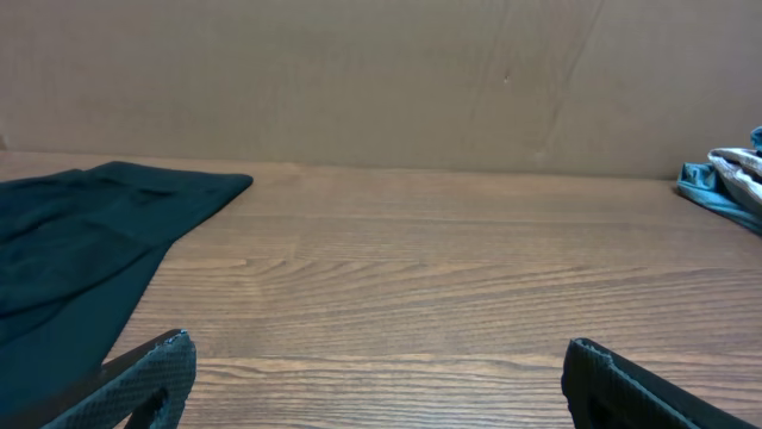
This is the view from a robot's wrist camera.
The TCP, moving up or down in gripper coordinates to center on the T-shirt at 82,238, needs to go 112 millimeters down.
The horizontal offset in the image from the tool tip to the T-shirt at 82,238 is 293 millimeters to the left.
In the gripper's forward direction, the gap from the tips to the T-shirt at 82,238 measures 253 millimeters.
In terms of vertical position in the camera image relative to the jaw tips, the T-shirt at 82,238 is further up.
